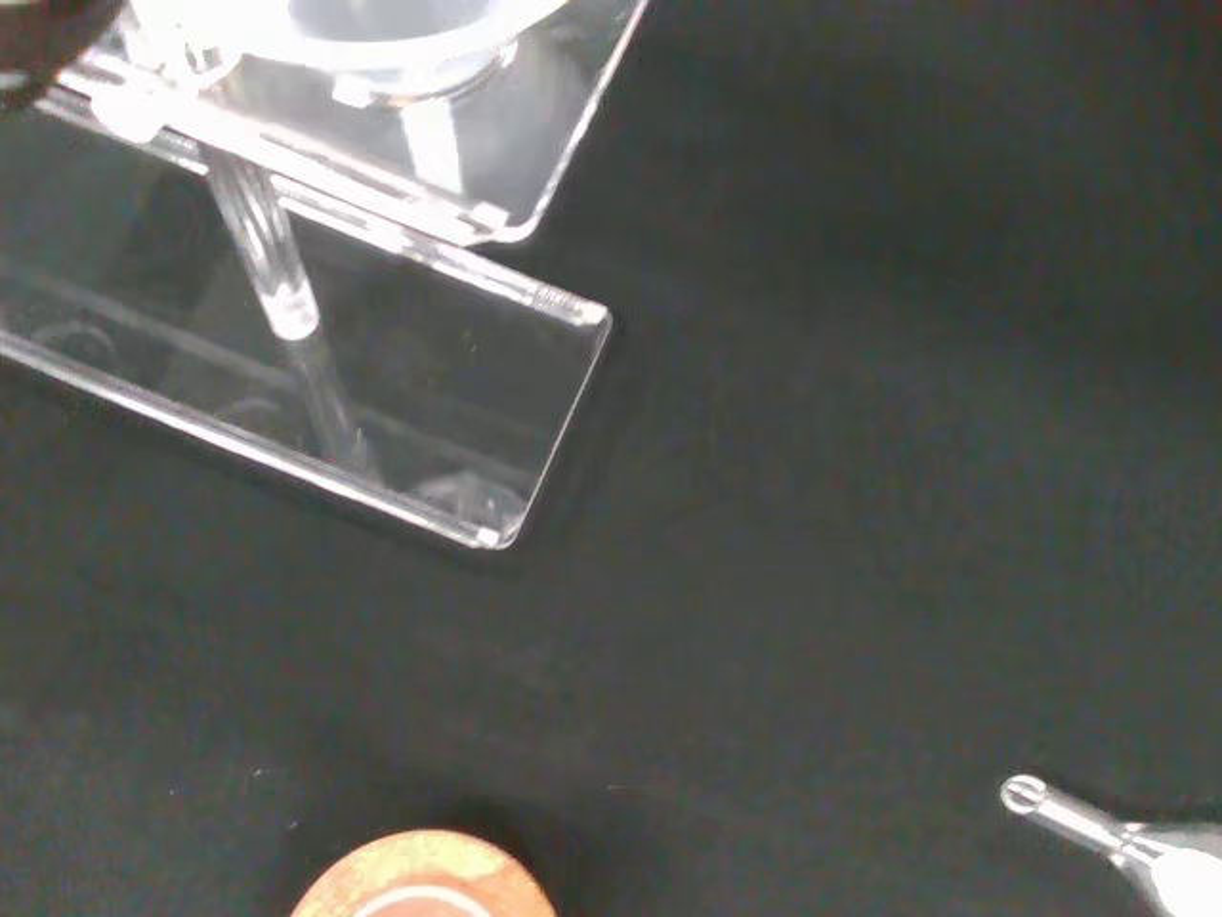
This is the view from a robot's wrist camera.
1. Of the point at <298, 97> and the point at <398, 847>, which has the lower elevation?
the point at <398, 847>
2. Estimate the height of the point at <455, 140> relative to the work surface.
around 0.186 meters
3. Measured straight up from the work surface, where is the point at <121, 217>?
around 0.000 meters
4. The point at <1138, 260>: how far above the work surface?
around 0.000 meters
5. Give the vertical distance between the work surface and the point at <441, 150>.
around 0.185 meters
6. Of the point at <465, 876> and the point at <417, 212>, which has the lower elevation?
the point at <465, 876>
